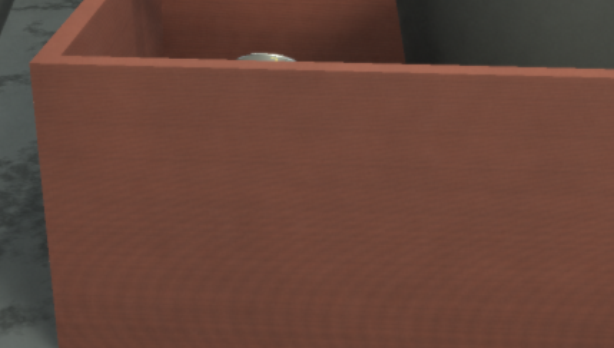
I want to know how far the point at (254, 307) is from the camera. Reply in plain English. In camera coordinates, the point at (254, 307) has a depth of 0.601 m.
How far into the scene is the point at (265, 219), counting from the camera? Reply in plain English. The point at (265, 219) is at a depth of 0.579 m.
How far from the camera would you say the point at (156, 285) is? Reply in plain English. From the lens, the point at (156, 285) is about 0.599 m away.
Give the 3D distance separating the point at (528, 337) and the point at (543, 156). Reply in plain English. Between the point at (528, 337) and the point at (543, 156), the distance is 0.104 m.
From where this photo was taken, how far away is the point at (543, 156)? Reply in plain English. The z-distance from the camera to the point at (543, 156) is 0.556 m.
Ranking the point at (528, 337) and the point at (388, 46) by distance from the camera, which comes out farther? Reply in plain English. Of the point at (528, 337) and the point at (388, 46), the more distant from the viewpoint is the point at (388, 46).
From the camera, how far is the point at (520, 168)? Reply in plain English. The distance between the lens and the point at (520, 168) is 0.559 m.
Give me the direct distance from the point at (520, 168) to the point at (265, 219). Reply in plain English. The point at (520, 168) and the point at (265, 219) are 0.131 m apart.
